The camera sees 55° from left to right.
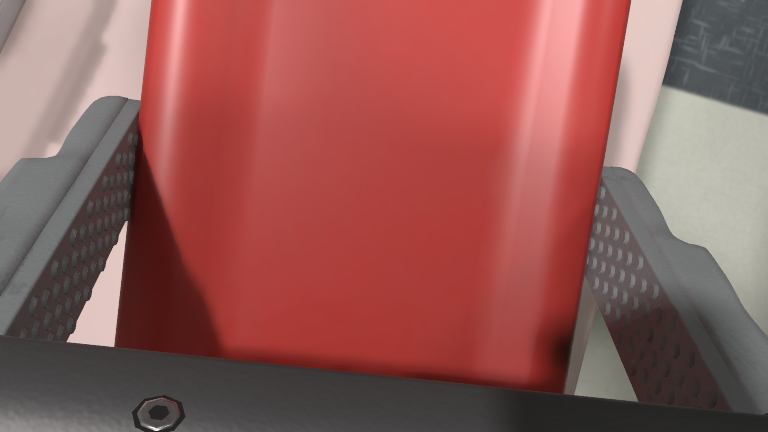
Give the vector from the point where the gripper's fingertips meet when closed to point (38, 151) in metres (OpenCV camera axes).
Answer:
(-0.114, -0.012, 0.084)

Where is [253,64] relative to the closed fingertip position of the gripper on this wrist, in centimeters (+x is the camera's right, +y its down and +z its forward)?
(-2.4, -2.1, -1.4)

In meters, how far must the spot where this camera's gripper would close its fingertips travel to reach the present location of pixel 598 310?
0.48

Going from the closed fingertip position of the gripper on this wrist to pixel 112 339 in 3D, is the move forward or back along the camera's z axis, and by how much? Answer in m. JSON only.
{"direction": "forward", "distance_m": 0.092}

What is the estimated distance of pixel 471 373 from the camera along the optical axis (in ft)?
0.54

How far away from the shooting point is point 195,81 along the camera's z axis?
146 mm

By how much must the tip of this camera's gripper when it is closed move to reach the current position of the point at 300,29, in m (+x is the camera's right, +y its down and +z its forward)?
(-0.014, -0.028, -0.013)

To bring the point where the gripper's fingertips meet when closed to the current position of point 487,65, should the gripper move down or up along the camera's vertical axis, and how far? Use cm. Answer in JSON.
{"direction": "up", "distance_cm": 2.2}

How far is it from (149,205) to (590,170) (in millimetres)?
92

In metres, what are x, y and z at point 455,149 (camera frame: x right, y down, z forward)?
(0.015, -0.014, 0.157)

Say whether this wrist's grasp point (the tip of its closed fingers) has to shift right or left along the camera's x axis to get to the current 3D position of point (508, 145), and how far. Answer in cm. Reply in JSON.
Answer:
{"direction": "right", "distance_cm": 3.0}

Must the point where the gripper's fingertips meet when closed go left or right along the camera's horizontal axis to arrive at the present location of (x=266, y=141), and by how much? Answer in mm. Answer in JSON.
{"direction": "left", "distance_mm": 21}

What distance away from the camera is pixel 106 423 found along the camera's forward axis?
0.07 meters

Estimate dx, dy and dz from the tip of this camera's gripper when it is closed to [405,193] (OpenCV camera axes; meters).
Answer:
(0.008, 0.005, -0.007)

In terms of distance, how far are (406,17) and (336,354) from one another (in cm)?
7.3

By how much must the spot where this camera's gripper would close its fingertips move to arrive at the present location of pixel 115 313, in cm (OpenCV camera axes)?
(-9.0, 4.4, 9.1)

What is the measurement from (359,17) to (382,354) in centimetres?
7.2

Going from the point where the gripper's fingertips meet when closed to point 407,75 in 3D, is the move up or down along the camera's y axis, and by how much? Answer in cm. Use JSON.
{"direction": "up", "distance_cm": 2.0}

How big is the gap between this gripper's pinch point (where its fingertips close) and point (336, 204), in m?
0.01

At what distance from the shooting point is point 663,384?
0.12m
